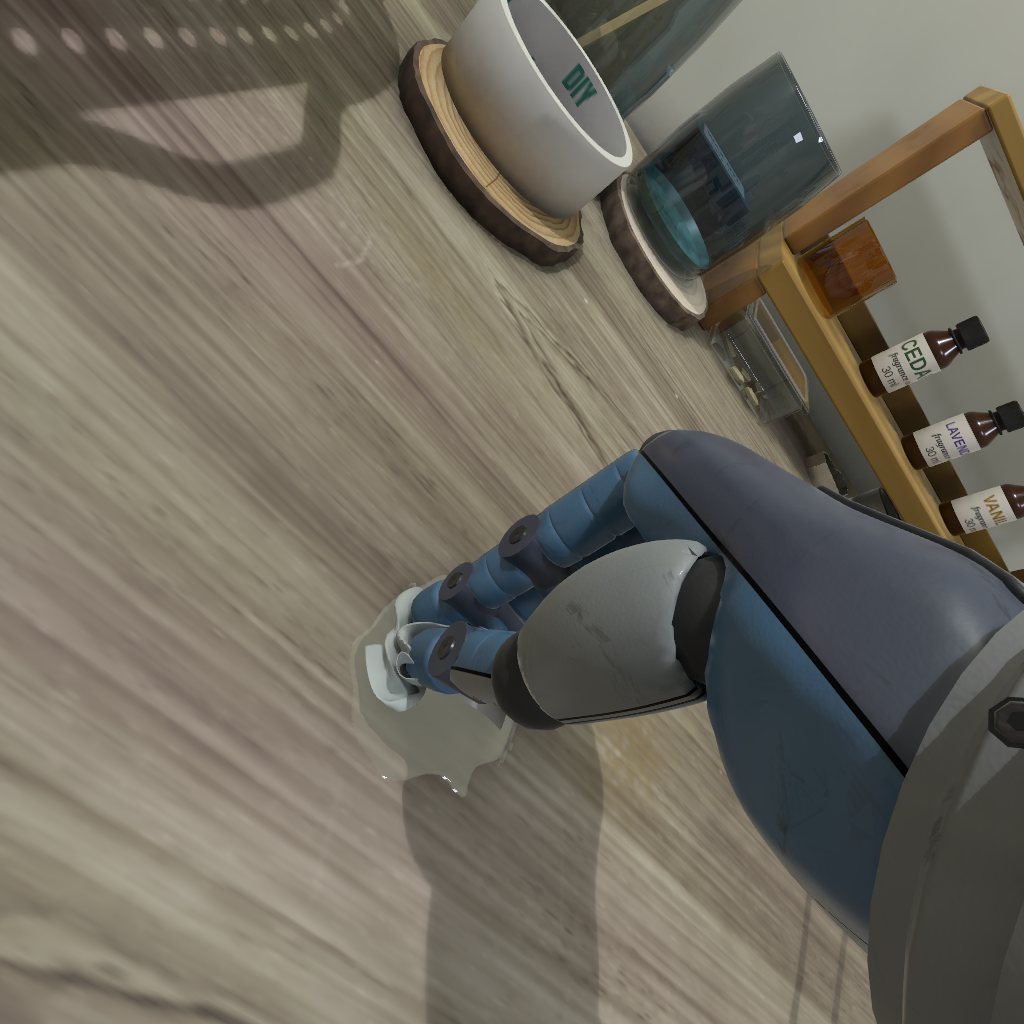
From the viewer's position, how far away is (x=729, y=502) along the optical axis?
8.6 cm

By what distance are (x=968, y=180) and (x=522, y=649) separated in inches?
24.13

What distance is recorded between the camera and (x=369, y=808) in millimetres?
130

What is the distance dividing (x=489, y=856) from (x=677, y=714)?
11.3 centimetres

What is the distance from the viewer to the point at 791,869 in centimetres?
6.4

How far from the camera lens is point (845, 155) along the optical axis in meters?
0.494

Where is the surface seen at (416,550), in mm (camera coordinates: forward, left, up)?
(167, 28, -11)

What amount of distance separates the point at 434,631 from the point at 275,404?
0.237ft

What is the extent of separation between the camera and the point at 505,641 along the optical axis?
109mm

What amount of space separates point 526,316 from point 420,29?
0.165m

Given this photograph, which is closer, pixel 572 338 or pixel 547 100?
pixel 547 100

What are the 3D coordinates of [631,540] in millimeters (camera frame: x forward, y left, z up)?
(139, -29, -7)

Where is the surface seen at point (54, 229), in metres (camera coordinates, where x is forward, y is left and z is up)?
(0.126, 0.100, 0.062)

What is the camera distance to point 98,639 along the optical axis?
0.346ft

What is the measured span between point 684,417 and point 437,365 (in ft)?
0.672

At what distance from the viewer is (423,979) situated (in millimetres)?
125

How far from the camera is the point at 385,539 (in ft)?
0.525

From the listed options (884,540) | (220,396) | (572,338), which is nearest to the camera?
(884,540)

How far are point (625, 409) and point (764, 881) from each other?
22.0cm

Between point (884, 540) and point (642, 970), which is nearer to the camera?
point (884, 540)

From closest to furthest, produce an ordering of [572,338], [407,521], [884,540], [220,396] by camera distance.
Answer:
[884,540], [220,396], [407,521], [572,338]

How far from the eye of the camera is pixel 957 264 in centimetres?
51.5

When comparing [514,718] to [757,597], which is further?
[514,718]
